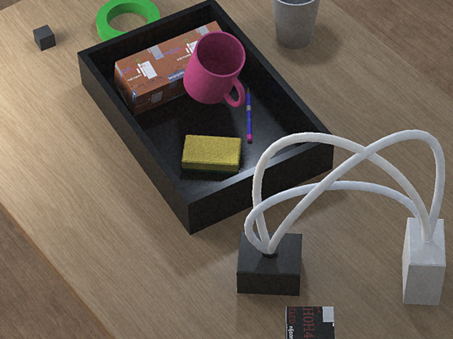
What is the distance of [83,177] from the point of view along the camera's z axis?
1973mm

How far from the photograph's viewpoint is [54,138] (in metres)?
2.030

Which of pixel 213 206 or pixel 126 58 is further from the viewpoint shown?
pixel 126 58

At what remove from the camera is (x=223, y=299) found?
5.949ft

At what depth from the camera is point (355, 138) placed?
2013 millimetres

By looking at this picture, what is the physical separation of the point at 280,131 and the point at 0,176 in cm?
45.8

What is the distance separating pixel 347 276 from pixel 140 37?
56.1 cm

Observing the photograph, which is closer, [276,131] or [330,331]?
[330,331]

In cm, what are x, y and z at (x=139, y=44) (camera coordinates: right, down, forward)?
(-14.7, -21.3, 209.8)

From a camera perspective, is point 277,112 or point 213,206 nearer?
point 213,206

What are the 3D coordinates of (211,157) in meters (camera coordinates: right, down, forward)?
(-0.024, -0.020, 1.958)

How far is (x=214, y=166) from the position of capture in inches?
76.97

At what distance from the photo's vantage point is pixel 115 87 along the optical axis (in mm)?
2099

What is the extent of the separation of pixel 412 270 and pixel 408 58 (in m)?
1.722

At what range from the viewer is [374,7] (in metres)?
3.522

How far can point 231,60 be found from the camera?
200.3 cm

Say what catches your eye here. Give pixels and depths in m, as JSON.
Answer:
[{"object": "mug", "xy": [217, 61], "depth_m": 2.032}, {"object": "cube", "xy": [44, 37], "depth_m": 2.146}]

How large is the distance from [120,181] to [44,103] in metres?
0.224
